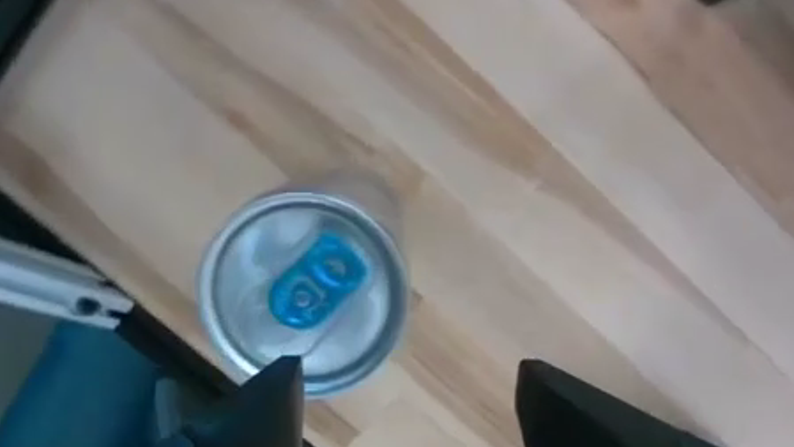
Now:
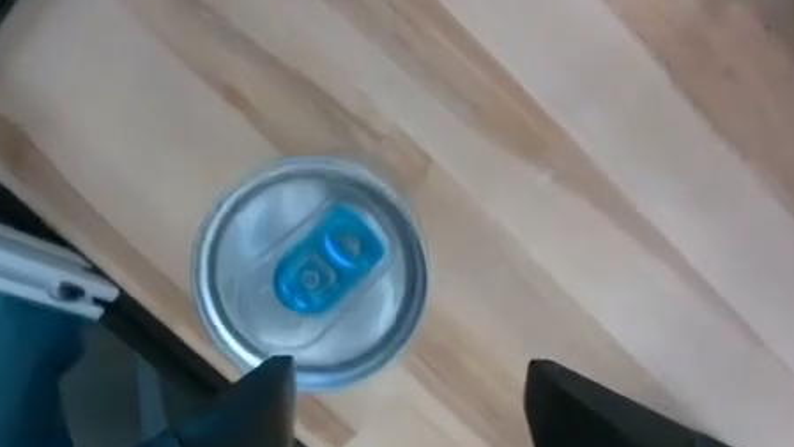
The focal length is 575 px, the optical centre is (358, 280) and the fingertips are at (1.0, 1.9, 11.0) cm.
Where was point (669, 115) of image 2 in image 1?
[651, 125]
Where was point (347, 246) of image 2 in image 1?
[334, 268]
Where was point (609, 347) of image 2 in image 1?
[602, 347]
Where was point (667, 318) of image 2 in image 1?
[657, 320]
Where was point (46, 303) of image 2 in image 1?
[65, 317]
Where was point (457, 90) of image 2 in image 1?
[446, 106]
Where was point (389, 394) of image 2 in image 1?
[390, 397]
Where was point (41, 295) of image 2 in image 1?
[61, 310]
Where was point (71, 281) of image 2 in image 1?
[88, 296]
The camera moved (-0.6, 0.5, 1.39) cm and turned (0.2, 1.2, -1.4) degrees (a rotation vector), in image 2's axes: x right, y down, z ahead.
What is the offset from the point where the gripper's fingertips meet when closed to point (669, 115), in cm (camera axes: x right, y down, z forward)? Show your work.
In image 1: (651, 125)
Lens distortion: small
With the camera's turn undone = (651, 125) rotated by (-0.2, -1.2, 1.4) degrees = (639, 136)
Parallax in x = 639 - 669 = -30 px
Pixels from centre = 639 - 358 = 281 px
Depth = (focal length * move right - pixels from centre * move ahead) / parallax = (575 * (-0.6) - 281 * 1.39) / (-30) = (-345 - 390.59) / (-30) = -735.59 / (-30) = 24.5 cm
Right of the camera ≈ 13.4 cm
Down from the camera ≈ -7.1 cm
From the fingertips = (right, down, depth) - fingertips = (13.4, -7.1, 24.5) - (1.0, 1.9, 11.0) = (12.4, -9.0, 13.5) cm
Between the fingers? no
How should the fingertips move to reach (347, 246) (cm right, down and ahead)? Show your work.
In image 1: (334, 268)
Lens distortion: small
With the camera's turn undone = (334, 268) rotated by (-0.2, -1.2, 1.4) degrees = (322, 269)
Parallax in x = 322 - 347 = -25 px
Pixels from centre = 322 - 358 = -36 px
Depth = (focal length * move right - pixels from centre * move ahead) / parallax = (575 * (-0.6) - (-36) * 1.39) / (-25) = (-345 - (-50.04)) / (-25) = -294.96 / (-25) = 11.8 cm
Right of the camera = (x - centre x) * depth / focal length = (347 - 358) * 11.8 / 575 = -0.2 cm
Down from the camera = (y - centre y) * depth / focal length = (246 - 280) * 11.8 / 575 = -0.7 cm
From the fingertips = (right, down, depth) - fingertips = (-0.2, -0.7, 11.8) - (1.0, 1.9, 11.0) = (-1.2, -2.6, 0.8) cm
Between the fingers? no
